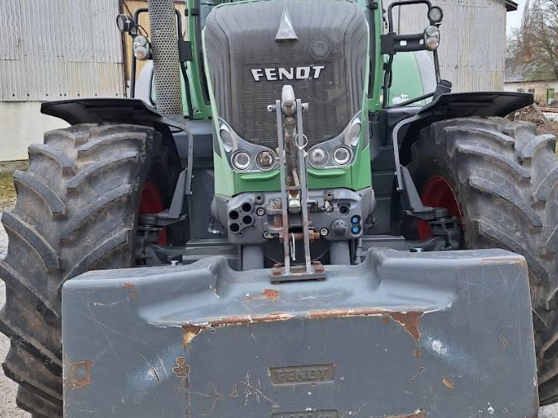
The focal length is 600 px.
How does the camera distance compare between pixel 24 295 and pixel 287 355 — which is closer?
pixel 287 355

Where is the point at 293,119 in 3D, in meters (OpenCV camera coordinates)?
(0.06, -0.37, 2.44)

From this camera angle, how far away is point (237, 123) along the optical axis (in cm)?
268

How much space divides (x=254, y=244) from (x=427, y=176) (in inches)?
43.0

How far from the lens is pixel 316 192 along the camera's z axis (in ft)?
8.91

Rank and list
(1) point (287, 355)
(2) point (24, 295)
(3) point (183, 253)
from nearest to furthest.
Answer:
(1) point (287, 355), (2) point (24, 295), (3) point (183, 253)

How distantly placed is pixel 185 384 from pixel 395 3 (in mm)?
3258

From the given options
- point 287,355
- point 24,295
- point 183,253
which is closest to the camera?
point 287,355

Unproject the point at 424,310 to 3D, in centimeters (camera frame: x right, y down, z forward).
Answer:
(45, 31, 184)

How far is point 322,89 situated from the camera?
2.64m

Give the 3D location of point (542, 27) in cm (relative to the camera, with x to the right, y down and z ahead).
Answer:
(2411, -1656, 5253)

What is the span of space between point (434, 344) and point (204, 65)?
196cm

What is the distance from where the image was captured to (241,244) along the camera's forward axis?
8.98 feet

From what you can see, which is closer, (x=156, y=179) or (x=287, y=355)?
(x=287, y=355)

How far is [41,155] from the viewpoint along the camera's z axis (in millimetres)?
2734

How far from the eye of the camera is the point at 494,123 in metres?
2.92

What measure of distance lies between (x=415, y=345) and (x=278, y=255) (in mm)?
1020

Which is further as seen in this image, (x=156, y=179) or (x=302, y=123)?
(x=156, y=179)

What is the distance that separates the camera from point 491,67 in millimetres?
19408

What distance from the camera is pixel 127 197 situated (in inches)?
103

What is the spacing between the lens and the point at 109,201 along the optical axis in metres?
2.53

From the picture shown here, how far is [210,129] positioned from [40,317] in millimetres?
1509

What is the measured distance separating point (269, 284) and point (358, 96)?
107cm
